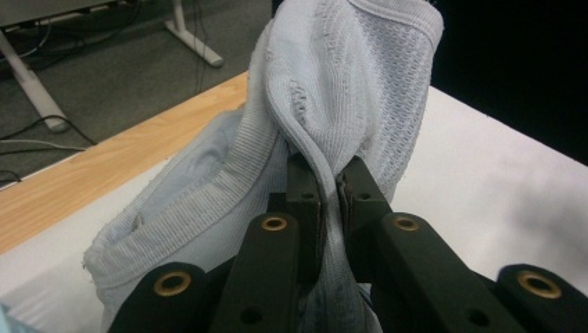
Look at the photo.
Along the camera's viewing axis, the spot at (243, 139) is 109 mm out.
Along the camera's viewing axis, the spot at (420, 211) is 346 mm out.
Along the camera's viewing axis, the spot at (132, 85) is 1381 mm out.
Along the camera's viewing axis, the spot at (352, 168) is 97 mm out.
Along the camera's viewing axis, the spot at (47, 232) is 288 mm out.
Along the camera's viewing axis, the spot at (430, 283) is 53 mm out.
